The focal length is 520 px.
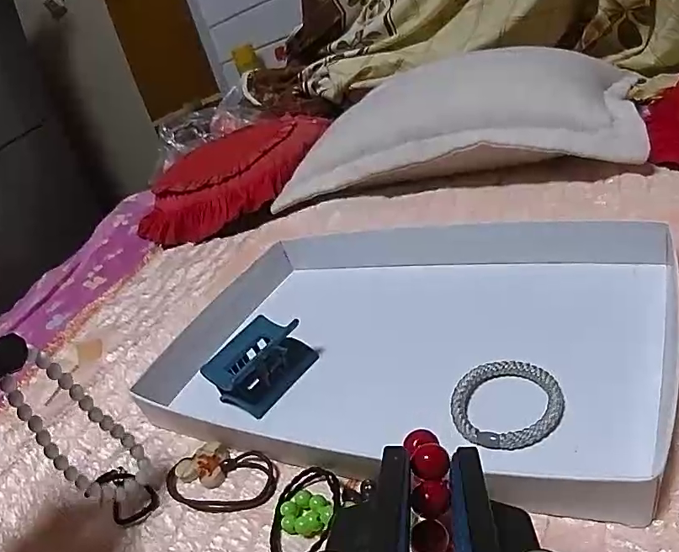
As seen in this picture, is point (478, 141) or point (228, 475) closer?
point (228, 475)

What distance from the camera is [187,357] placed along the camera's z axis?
1.300ft

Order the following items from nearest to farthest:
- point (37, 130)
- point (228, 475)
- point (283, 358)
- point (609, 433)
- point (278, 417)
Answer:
point (609, 433) → point (228, 475) → point (278, 417) → point (283, 358) → point (37, 130)

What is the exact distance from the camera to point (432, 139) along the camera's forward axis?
0.518 metres

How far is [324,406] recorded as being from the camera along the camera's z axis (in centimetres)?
30.7

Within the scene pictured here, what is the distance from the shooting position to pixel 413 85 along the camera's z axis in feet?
1.892

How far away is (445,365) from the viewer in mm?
300

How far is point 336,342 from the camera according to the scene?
36.3cm

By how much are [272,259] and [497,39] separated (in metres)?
0.626

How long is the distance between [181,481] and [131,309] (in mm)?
338

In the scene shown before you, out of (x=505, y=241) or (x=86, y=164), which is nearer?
(x=505, y=241)

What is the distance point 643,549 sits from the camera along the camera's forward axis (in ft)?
0.515

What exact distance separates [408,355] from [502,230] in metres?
0.120

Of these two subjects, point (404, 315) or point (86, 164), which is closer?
point (404, 315)

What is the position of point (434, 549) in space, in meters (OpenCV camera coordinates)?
(0.021, 0.064, 0.108)

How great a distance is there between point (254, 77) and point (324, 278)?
87.2 centimetres

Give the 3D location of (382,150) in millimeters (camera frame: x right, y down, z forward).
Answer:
(44, -138, 555)

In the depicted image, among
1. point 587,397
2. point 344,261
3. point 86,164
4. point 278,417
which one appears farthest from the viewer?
point 86,164

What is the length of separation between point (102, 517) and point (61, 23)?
6.417ft

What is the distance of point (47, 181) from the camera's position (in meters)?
1.484

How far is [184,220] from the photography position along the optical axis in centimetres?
69.7

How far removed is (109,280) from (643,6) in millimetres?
1054

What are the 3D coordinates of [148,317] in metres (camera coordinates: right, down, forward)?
(-0.211, 0.041, 0.543)
